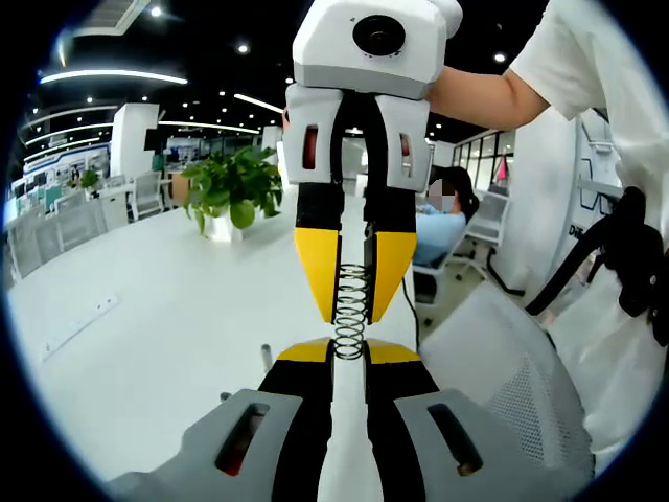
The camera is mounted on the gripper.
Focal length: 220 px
Can you see whether the leafy green potted plant seen at (235,188) or pixel (174,309) is farther from the camera?

The leafy green potted plant seen at (235,188).

Can you see whether pixel (509,312) or pixel (301,160) is farther from the camera?

Pixel (509,312).

Can you see whether pixel (223,112) or pixel (244,280) is farther from the camera?

Pixel (223,112).

Can you see whether pixel (327,147) or pixel (310,332) is farther from the camera?

Pixel (310,332).

If I drew a straight line from pixel (223,112) to pixel (301,160), how long would it be, in centimeters?

685.5 cm.

